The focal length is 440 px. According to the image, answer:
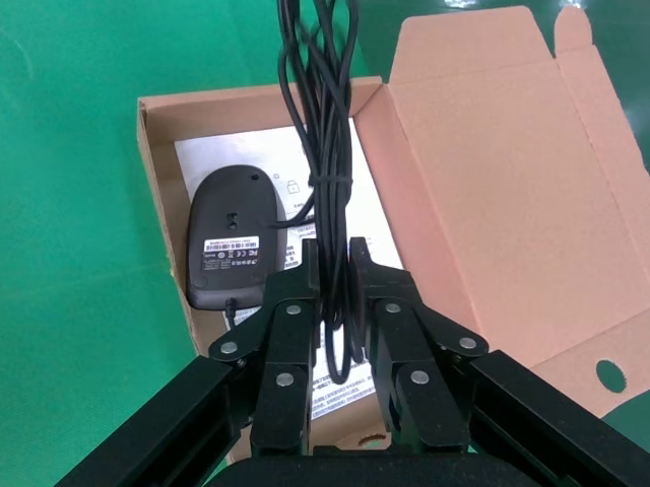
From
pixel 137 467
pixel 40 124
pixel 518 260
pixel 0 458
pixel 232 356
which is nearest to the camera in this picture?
pixel 137 467

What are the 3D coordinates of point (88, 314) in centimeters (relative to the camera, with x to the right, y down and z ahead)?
(-13.9, 4.2, 25.4)

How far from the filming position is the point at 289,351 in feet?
0.32

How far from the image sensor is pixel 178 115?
0.852 feet

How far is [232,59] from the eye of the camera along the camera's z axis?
13.43 inches

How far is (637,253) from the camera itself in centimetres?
38.9

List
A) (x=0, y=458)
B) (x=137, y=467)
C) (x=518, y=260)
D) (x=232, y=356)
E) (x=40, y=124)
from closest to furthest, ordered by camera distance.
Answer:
(x=137, y=467), (x=232, y=356), (x=0, y=458), (x=40, y=124), (x=518, y=260)

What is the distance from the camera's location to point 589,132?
0.41 m

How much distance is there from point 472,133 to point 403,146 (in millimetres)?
63

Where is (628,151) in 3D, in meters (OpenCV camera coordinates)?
(0.283, -0.086, 0.422)

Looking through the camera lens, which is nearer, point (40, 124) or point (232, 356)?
point (232, 356)

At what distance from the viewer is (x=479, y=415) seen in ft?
0.31

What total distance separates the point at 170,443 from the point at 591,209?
398mm

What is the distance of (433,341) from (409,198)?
229 millimetres

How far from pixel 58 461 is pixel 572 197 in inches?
15.98

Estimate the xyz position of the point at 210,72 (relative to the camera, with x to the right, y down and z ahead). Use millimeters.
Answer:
(-86, -129, 330)

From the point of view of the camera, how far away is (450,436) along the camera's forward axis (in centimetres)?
7.5

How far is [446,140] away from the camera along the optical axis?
328 millimetres

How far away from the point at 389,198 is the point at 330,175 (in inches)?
8.07

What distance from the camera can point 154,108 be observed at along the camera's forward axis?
24.5cm

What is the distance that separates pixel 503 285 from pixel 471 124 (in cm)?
12.4

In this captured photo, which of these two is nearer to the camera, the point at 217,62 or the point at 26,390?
the point at 26,390

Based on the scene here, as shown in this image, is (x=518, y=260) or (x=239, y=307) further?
(x=518, y=260)
